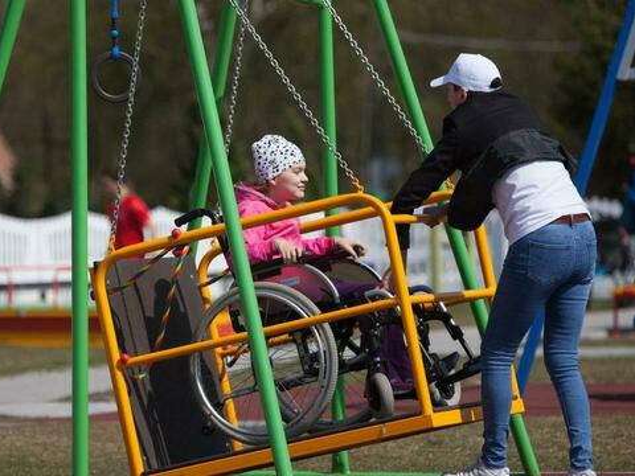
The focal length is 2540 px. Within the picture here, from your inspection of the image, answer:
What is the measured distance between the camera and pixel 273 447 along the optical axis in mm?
8731

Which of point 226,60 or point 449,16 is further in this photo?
point 449,16

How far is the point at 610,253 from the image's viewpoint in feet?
131

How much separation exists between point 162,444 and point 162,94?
58.0m

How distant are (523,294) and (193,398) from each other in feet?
5.61

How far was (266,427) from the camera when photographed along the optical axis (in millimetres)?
9097

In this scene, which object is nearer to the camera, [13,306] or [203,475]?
[203,475]

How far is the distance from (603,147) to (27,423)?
28175 millimetres

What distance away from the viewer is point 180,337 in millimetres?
10704

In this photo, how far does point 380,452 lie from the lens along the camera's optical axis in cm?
1375

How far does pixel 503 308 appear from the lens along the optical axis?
377 inches

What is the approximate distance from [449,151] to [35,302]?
29.8 meters

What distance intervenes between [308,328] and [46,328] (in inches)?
757

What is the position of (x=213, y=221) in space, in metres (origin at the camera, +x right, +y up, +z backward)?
(-0.43, 0.07, -10.44)

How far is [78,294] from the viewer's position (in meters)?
9.26

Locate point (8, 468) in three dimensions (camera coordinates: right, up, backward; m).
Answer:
(-1.58, -1.18, -13.00)

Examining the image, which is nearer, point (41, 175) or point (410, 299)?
point (410, 299)

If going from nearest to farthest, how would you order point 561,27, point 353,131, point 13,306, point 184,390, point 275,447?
1. point 275,447
2. point 184,390
3. point 13,306
4. point 561,27
5. point 353,131

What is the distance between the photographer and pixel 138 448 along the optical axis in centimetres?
995

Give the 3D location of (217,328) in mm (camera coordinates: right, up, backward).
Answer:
(-421, -382, -10725)

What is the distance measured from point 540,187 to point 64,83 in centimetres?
6194

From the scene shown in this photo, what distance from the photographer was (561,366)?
32.4 ft

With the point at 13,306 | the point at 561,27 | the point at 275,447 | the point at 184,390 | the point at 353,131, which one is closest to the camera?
the point at 275,447
